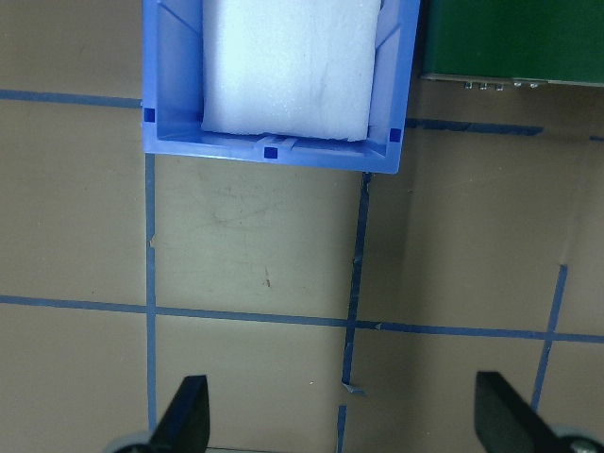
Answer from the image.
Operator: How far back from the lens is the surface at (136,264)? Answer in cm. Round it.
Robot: 50
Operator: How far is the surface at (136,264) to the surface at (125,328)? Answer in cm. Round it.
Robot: 8
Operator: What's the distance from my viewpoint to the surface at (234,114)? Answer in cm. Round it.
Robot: 43
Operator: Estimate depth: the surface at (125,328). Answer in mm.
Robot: 518
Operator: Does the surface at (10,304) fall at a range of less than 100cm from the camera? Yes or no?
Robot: yes
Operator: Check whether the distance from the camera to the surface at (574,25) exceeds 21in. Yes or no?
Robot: no
